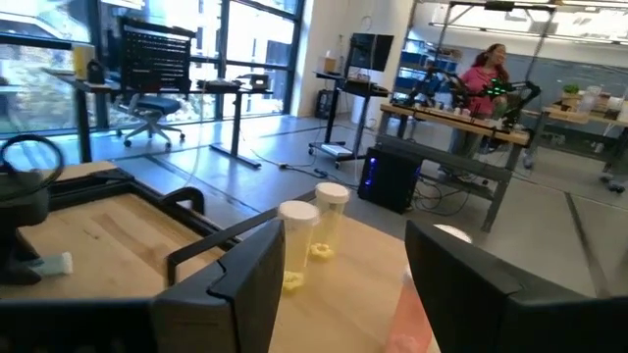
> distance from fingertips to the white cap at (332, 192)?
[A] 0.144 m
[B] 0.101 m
A
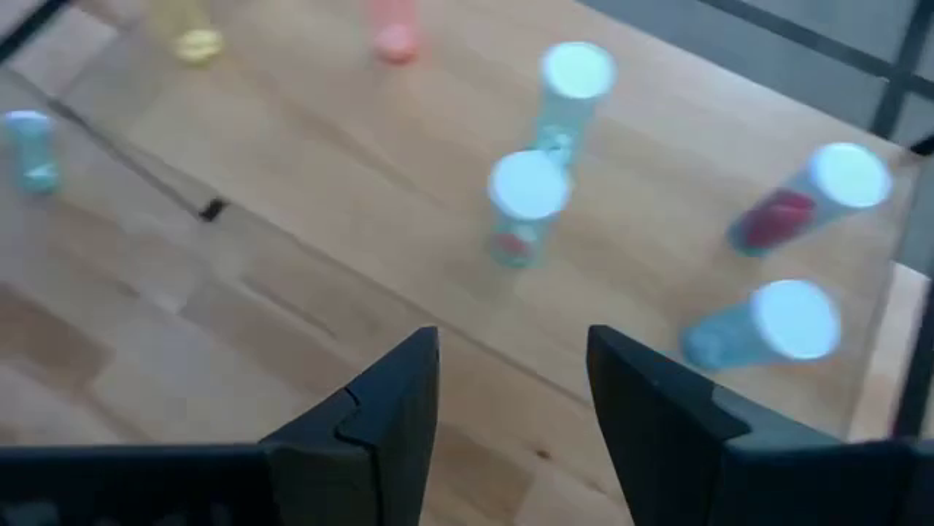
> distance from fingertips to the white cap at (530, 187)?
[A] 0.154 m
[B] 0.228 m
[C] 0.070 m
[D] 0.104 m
C
